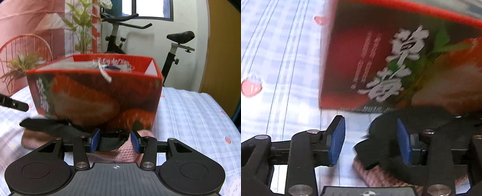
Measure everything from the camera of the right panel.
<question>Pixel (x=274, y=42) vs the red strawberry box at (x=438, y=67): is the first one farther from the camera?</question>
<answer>Yes.</answer>
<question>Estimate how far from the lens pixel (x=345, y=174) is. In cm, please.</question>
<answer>Approx. 19.9 cm.</answer>
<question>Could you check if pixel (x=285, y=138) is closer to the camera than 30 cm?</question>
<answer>Yes.</answer>
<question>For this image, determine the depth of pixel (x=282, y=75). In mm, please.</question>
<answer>Approx. 256 mm.</answer>
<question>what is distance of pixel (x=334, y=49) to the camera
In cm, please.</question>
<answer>Approx. 17.9 cm.</answer>
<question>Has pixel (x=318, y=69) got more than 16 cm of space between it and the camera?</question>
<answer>Yes.</answer>
